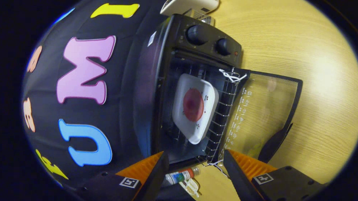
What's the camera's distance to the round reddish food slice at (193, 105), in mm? roughly 264 mm
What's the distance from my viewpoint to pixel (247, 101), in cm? roughly 23.4 cm
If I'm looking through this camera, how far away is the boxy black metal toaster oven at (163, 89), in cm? roughly 16.0 cm
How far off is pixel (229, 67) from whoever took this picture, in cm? roughly 22.0 cm
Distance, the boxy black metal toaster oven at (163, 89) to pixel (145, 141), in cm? roughly 11.6 cm
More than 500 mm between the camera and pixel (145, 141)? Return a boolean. false
